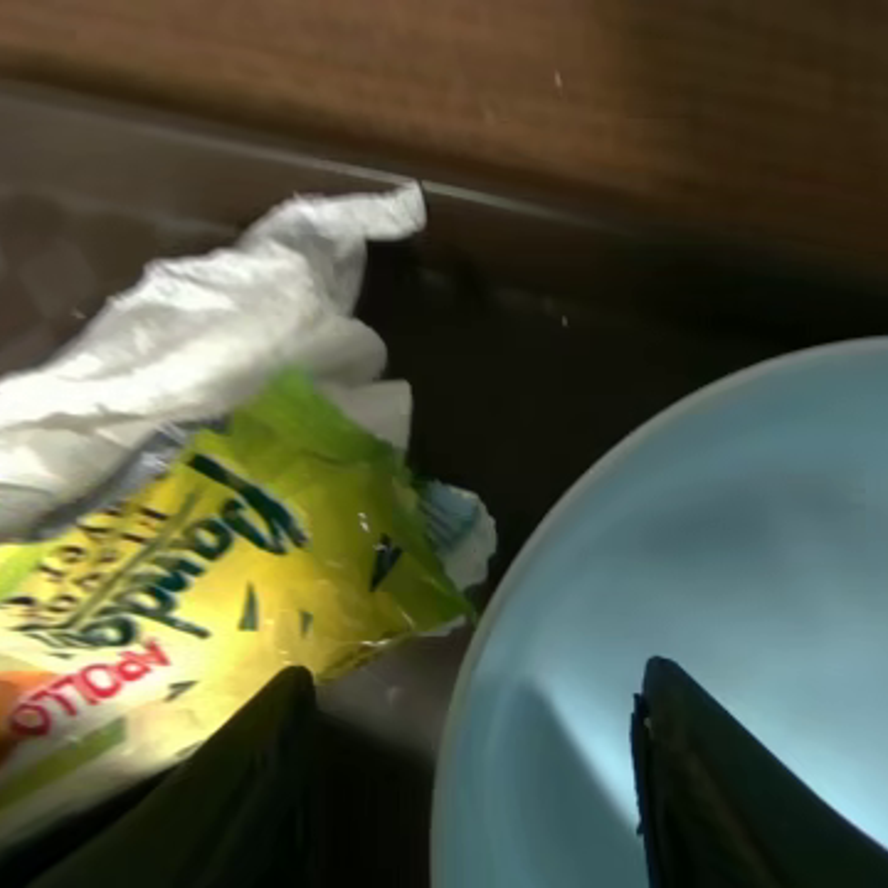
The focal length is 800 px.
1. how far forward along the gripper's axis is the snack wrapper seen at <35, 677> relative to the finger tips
1.4 cm
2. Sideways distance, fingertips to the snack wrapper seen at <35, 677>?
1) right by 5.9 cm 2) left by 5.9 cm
2)
